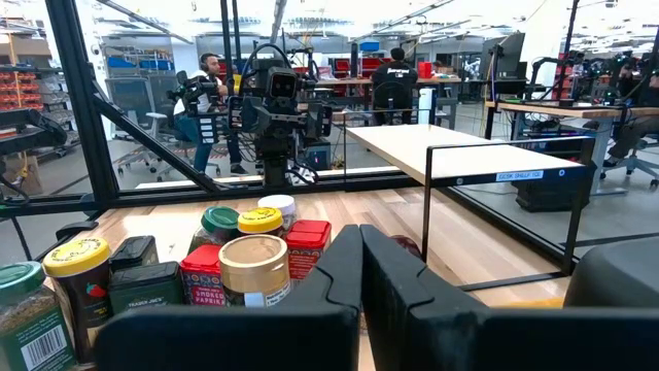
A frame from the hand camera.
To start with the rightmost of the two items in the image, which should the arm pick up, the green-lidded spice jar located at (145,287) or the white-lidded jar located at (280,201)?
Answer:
The white-lidded jar.
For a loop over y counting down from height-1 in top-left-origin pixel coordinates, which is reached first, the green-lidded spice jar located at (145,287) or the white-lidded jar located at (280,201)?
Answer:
The green-lidded spice jar.
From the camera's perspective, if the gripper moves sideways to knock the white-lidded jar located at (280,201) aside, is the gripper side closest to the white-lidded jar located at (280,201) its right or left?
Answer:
Left.
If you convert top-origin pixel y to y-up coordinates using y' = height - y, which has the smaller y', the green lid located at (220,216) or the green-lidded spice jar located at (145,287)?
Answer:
The green-lidded spice jar.
